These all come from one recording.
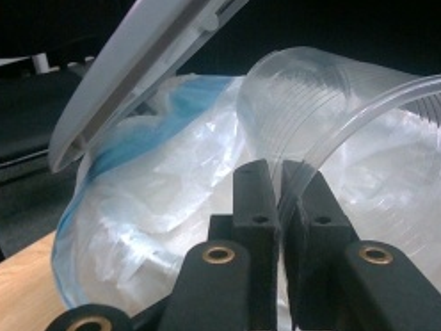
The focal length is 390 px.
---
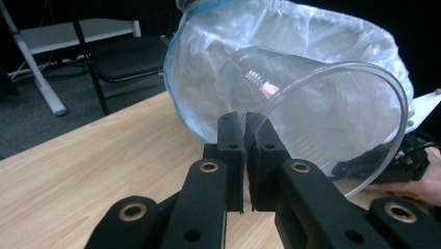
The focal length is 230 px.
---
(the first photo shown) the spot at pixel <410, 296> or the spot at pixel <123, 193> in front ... the spot at pixel <410, 296>
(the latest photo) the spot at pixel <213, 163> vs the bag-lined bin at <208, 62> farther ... the bag-lined bin at <208, 62>
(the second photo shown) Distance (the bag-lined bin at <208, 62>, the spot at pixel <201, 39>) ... 0.8 inches
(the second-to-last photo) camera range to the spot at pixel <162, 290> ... 6.0 inches
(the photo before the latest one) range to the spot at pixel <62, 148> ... 5.2 inches
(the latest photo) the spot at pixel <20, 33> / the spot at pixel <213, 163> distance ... 75.4 inches
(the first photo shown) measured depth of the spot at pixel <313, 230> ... 3.1 inches
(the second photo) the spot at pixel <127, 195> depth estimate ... 13.6 inches
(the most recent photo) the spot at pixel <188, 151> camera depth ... 16.5 inches
